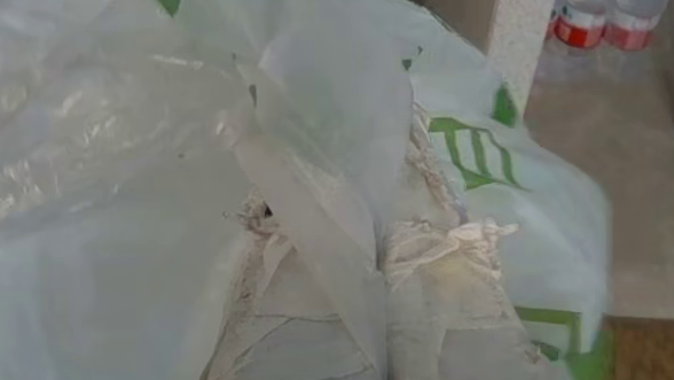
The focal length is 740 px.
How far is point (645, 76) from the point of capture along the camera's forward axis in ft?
3.56

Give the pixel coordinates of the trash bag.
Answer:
(67, 203)

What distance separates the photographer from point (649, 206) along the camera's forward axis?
3.092 feet

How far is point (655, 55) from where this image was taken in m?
1.11

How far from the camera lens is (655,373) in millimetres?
810

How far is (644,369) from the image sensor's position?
814mm
